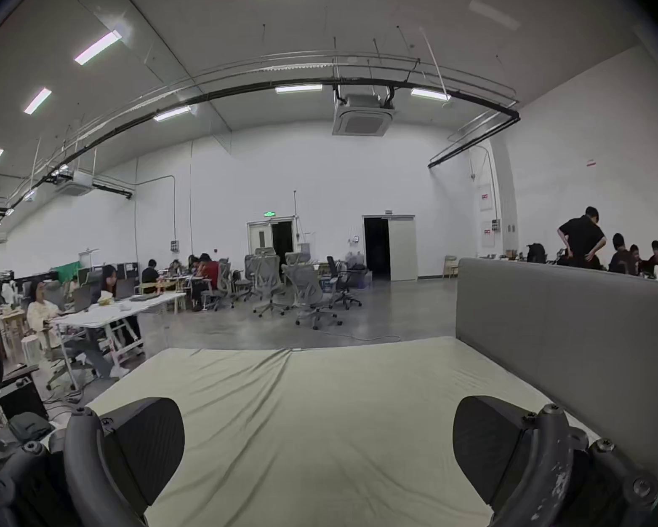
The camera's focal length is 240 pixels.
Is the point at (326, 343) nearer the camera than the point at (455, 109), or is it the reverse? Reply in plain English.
Closer: the point at (326, 343)

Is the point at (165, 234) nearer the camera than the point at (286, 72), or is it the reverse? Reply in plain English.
Closer: the point at (286, 72)

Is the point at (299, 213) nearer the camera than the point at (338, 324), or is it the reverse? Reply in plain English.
Closer: the point at (338, 324)

